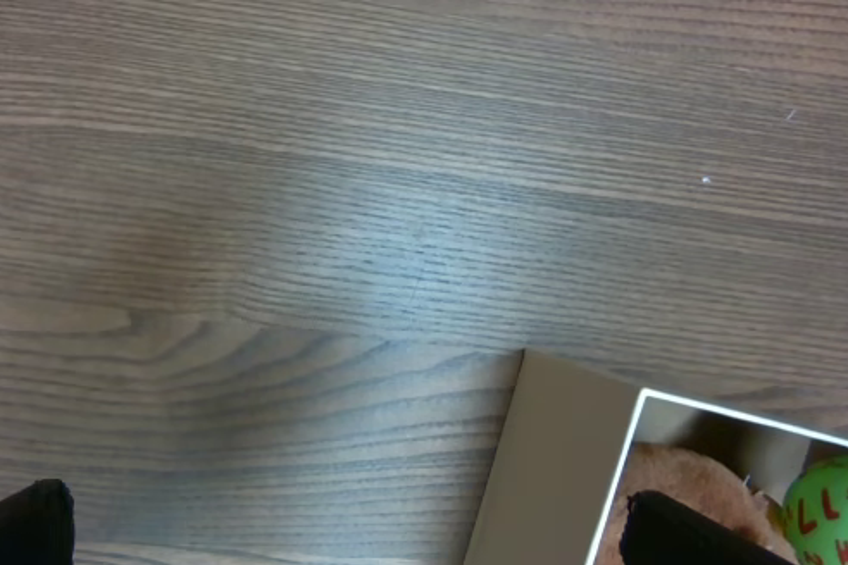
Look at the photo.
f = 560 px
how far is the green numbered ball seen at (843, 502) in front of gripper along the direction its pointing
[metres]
0.098 m
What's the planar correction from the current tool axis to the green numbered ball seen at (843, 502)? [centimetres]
right by 19.9 cm / down by 9.6 cm
